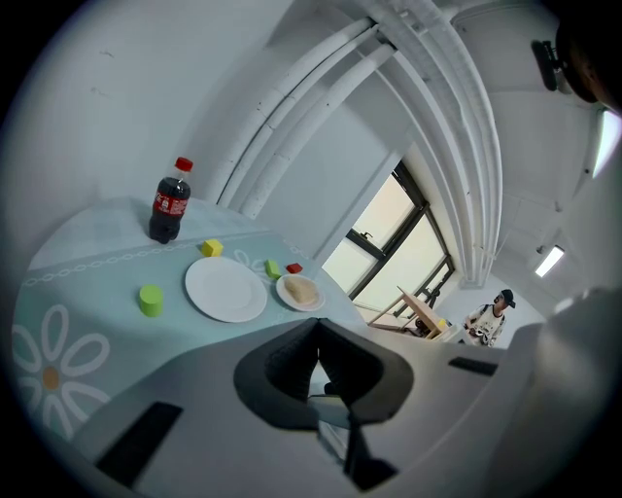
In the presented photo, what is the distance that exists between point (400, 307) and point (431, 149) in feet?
9.48

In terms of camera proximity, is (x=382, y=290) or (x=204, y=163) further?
(x=382, y=290)

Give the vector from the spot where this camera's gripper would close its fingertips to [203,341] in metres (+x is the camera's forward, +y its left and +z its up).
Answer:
(0.035, 0.149, -0.065)

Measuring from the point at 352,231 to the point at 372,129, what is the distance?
89.8 centimetres

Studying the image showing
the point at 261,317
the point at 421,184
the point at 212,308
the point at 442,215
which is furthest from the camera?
the point at 442,215

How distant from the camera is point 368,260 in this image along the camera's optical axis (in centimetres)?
169.8

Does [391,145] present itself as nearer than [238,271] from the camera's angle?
No

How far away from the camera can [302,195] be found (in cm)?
83.2

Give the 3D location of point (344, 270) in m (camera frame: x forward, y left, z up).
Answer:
(1.674, -0.371, -0.243)

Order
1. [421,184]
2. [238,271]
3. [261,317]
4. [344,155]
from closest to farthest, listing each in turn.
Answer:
[261,317] → [238,271] → [344,155] → [421,184]

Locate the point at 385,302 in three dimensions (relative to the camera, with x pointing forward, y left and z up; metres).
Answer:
(2.385, -1.298, -0.948)

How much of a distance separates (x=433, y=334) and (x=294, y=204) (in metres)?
1.84

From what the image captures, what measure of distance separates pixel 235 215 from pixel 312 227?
519 mm

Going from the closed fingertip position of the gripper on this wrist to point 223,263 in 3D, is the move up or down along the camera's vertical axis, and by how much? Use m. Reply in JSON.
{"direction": "up", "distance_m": 0.026}

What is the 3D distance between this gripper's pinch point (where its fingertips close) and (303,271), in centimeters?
40.1

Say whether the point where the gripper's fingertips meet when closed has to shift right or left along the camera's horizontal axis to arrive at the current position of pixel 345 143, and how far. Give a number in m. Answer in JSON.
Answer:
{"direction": "right", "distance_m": 0.186}

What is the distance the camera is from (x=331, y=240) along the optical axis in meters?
1.05

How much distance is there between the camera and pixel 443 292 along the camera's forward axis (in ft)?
8.86

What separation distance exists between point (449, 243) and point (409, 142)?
2011 mm

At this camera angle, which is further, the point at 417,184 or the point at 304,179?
the point at 417,184

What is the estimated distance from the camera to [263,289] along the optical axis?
29.2 cm

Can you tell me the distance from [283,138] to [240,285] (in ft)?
1.89

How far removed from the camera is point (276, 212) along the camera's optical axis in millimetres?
834

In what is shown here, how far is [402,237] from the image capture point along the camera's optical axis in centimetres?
160.6

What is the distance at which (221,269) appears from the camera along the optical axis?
0.863ft

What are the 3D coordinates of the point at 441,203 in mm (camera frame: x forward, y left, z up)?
(1258, -1407, 506)

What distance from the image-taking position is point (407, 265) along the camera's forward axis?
6.626 ft
